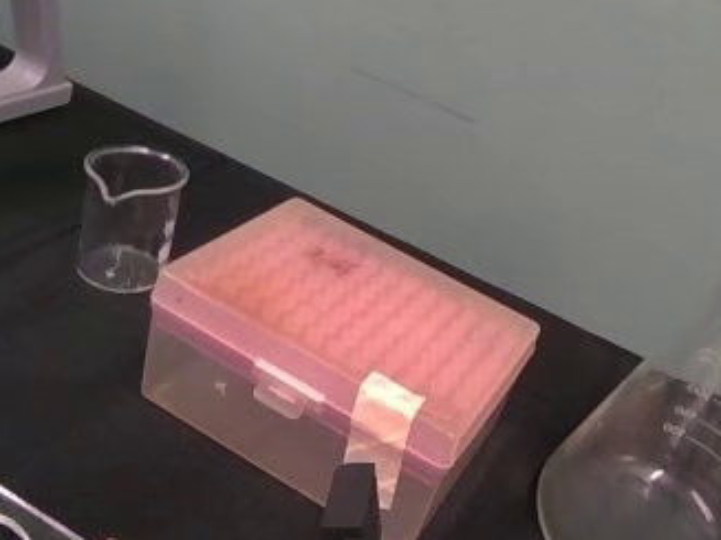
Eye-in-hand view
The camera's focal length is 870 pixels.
I want to know how far the pink box seen at (x=338, y=351) is from the spot at pixel (x=589, y=25). I need it in inches. Digits only. 16.6
State how much farther from the camera the spot at pixel (x=589, y=25) is than the spot at pixel (x=203, y=452). I need it in inches. Digits only. 11.9
does the pink box seen at (x=338, y=351) exceed 30in in distance from the camera
Write 1 for yes and 0 for no. 0
What's nearer the camera in this picture, the spot at pixel (x=12, y=98) or the spot at pixel (x=353, y=422)? spot at pixel (x=353, y=422)
Which object lies further away from the lens, the spot at pixel (x=426, y=466) or the spot at pixel (x=263, y=144)? spot at pixel (x=263, y=144)
Quick one: depth of the spot at pixel (x=574, y=199), in inches? Digits only. 26.8
Checking: how far is the spot at pixel (x=426, y=466) from the spot at pixel (x=353, y=422), in inches? Digits only. 1.0
